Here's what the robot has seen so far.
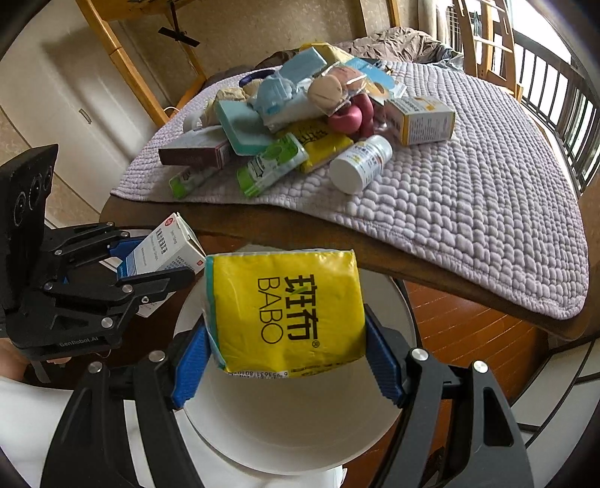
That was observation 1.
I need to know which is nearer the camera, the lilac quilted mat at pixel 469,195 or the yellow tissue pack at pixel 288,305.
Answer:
The lilac quilted mat at pixel 469,195 and the yellow tissue pack at pixel 288,305 differ in depth, and the closer of them is the yellow tissue pack.
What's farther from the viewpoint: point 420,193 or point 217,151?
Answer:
Of point 420,193 and point 217,151, the more distant from the viewpoint is point 217,151.
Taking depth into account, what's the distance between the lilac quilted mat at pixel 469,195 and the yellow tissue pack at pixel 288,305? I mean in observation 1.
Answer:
The distance of the lilac quilted mat at pixel 469,195 from the yellow tissue pack at pixel 288,305 is about 0.177 metres.
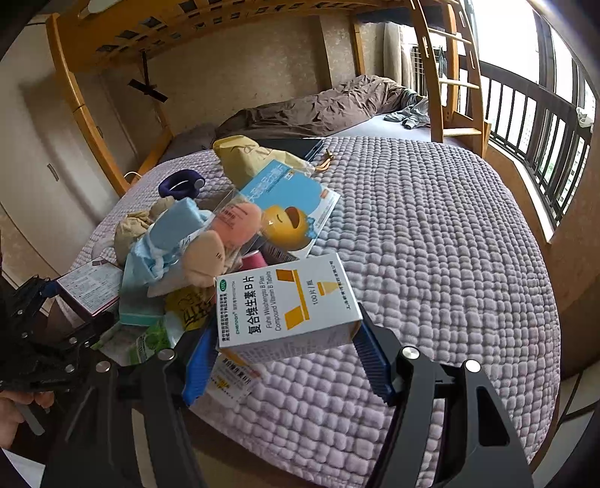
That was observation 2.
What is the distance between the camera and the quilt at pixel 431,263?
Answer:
The quilt at pixel 431,263 appears at a camera distance of 0.174 metres.
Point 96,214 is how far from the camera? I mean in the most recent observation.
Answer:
Point 96,214 lies at roughly 1.295 metres from the camera.
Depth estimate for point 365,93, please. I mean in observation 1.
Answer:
The image puts point 365,93 at a depth of 0.176 metres.
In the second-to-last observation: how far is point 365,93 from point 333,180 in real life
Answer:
Between point 333,180 and point 365,93, the distance is 0.103 metres.
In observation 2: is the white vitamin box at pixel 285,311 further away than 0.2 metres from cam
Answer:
nope
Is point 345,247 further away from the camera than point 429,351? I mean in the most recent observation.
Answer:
yep
